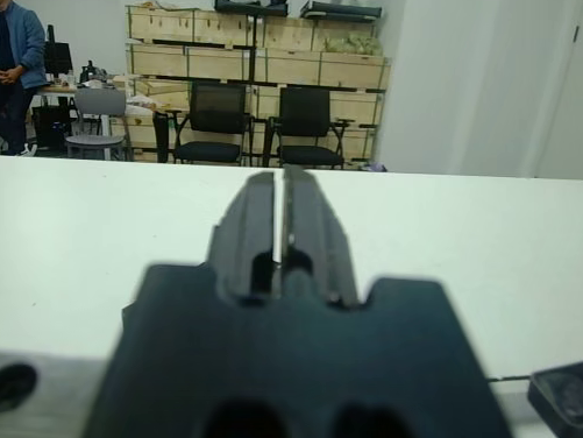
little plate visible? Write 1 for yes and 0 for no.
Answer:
0
